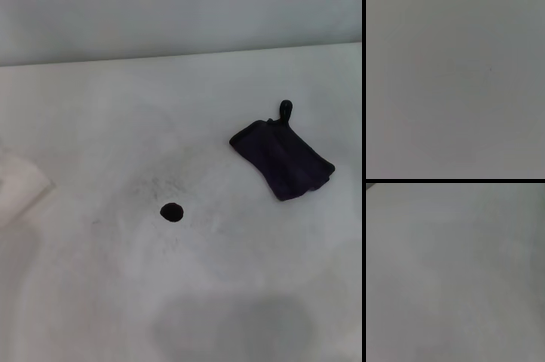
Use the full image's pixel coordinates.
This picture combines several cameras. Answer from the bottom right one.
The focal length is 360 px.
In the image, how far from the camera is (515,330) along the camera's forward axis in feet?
1.179

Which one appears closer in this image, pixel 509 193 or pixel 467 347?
pixel 467 347

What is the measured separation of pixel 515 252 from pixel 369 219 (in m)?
0.167

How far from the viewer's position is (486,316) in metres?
0.361

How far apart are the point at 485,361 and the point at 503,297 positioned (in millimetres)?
72

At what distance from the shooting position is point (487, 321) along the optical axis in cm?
35.9

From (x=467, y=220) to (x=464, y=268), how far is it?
2.70 inches

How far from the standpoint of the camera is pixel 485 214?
0.435 meters

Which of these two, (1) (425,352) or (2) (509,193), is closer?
(1) (425,352)

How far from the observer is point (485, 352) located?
34.2 cm

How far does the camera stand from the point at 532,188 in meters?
0.473

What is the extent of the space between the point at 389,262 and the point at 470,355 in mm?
128

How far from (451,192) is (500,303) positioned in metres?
0.158

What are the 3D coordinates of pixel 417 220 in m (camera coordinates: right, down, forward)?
(-0.044, -0.060, 0.414)

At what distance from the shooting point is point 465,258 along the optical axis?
0.395m

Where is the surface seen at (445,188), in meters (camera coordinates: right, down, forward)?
(-0.013, -0.104, 0.451)

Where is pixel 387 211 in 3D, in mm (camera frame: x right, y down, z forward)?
(-79, -71, 413)

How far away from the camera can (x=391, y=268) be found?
37.2cm

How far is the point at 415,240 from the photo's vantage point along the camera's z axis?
398 mm

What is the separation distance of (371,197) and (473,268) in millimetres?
149
